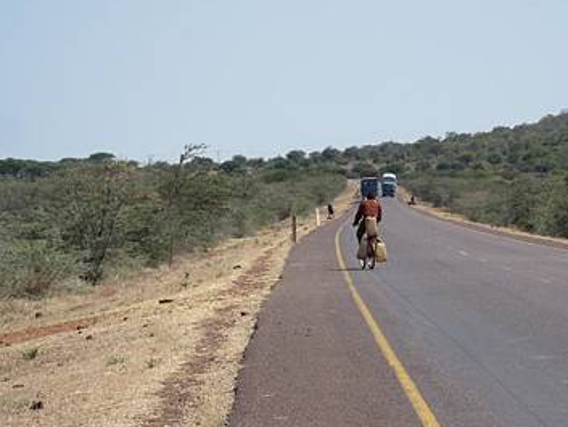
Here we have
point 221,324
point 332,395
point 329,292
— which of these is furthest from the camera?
point 329,292

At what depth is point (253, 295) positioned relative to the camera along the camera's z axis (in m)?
22.1

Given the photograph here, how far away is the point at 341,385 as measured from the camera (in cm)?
1080

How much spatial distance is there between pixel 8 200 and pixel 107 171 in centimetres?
1538

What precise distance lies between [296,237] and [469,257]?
57.5 feet

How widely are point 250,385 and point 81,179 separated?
93.3ft

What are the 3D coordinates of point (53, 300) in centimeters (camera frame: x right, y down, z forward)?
(-647, 246, 2905)

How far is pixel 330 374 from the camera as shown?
1156 centimetres

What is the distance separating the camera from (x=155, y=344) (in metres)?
15.5

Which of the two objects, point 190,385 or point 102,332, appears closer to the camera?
point 190,385

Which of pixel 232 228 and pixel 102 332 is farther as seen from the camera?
pixel 232 228

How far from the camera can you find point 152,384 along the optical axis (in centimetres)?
1191

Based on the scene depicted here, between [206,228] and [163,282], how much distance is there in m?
19.4

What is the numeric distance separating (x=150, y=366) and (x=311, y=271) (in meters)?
15.2

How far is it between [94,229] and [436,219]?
41.1 metres

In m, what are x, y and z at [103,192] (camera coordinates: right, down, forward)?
(-6.62, -0.76, 37.92)

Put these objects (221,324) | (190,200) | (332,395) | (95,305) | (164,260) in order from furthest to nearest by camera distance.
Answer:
1. (190,200)
2. (164,260)
3. (95,305)
4. (221,324)
5. (332,395)

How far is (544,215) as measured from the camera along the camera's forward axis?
6407 cm

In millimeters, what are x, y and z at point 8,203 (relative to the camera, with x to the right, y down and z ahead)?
(-13711, -468, 51718)

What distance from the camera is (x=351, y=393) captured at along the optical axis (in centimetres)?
1031

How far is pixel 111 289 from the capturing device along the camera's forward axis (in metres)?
32.1

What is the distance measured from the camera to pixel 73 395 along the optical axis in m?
11.9

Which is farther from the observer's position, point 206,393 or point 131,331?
point 131,331
